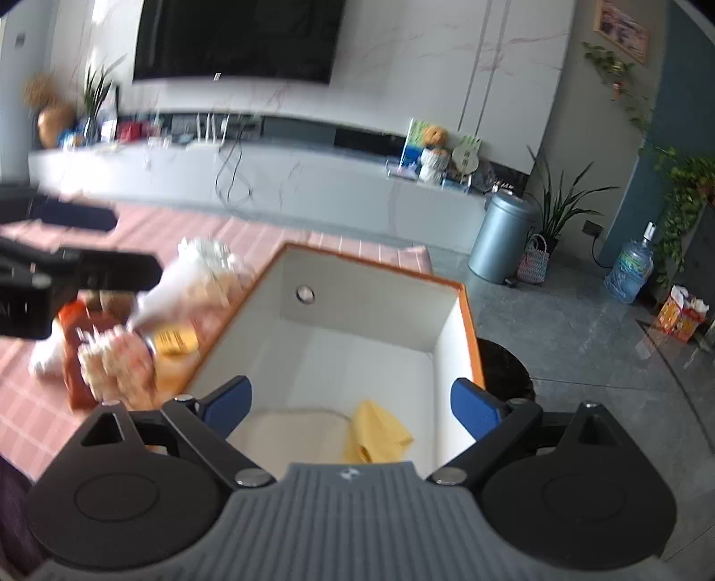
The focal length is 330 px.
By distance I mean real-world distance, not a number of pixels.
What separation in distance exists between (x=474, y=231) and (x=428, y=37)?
3.498ft

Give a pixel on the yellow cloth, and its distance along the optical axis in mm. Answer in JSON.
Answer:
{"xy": [377, 433], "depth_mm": 289}

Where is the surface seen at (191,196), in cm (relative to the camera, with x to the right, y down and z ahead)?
(-86.7, -56.7, 160.0)

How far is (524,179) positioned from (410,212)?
0.756m

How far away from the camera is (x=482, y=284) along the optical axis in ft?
4.879

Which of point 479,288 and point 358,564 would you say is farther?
point 479,288

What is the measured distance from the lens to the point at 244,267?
438mm

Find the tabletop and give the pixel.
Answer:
(27,415)

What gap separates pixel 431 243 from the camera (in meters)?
1.682

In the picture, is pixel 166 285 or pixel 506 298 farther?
pixel 506 298

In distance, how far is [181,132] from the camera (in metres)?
1.632

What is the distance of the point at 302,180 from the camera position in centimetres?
154.2

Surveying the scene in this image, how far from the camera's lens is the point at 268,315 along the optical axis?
0.377 metres

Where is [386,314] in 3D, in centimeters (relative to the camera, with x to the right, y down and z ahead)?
(4.2, 1.6, 40.9)

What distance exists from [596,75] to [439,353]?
6.802 ft

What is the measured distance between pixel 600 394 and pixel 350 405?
119.9 cm

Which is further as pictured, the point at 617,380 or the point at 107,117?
the point at 107,117

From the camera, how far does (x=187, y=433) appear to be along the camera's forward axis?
68 mm

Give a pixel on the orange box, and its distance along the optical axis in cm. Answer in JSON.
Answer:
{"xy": [470, 330], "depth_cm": 31.1}

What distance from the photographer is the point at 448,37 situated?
4.131 ft
